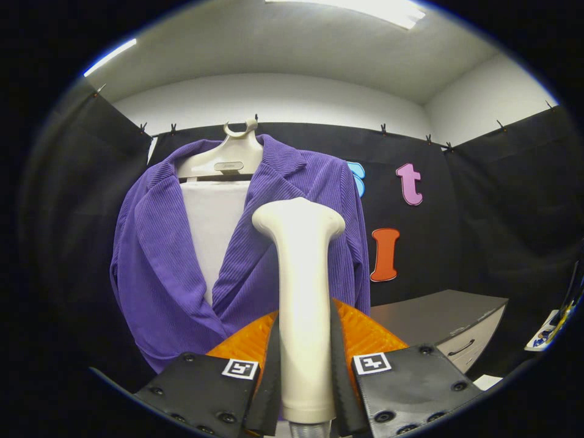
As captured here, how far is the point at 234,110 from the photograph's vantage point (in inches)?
48.80

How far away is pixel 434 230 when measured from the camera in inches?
38.90

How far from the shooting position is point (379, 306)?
58.1cm

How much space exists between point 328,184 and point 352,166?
840mm

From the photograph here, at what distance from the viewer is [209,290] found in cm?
24.4

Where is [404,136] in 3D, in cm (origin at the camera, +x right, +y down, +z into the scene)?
(77.3, -67.9, 112.8)

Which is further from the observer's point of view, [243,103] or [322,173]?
[243,103]

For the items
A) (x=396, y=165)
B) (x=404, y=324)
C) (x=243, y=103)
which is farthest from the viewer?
(x=243, y=103)

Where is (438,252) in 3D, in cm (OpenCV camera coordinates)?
(88.5, 22.7, 96.3)

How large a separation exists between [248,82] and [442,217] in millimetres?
1962

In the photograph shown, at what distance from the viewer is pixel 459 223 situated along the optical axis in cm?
100.0

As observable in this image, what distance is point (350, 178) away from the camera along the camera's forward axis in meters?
0.337

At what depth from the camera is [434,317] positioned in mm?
402

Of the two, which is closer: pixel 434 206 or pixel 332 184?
pixel 332 184

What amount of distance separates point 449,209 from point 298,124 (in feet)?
3.818

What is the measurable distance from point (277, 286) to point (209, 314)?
10.5cm

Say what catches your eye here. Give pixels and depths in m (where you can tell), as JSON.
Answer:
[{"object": "pale hanger", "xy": [226, 155]}, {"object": "garment steamer", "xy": [302, 292], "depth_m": 0.118}, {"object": "purple ribbed jacket", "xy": [168, 268], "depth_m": 0.231}, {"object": "drawer handle", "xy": [458, 351]}, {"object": "white panel", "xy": [214, 225], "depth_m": 0.276}]

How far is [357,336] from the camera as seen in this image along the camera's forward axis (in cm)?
8.5
